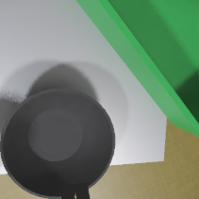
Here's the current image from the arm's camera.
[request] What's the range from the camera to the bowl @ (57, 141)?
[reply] 32.3 cm
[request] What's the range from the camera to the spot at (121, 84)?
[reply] 33.8 cm
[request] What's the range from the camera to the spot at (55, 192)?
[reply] 29.7 cm
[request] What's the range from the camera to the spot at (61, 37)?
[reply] 31.0 cm
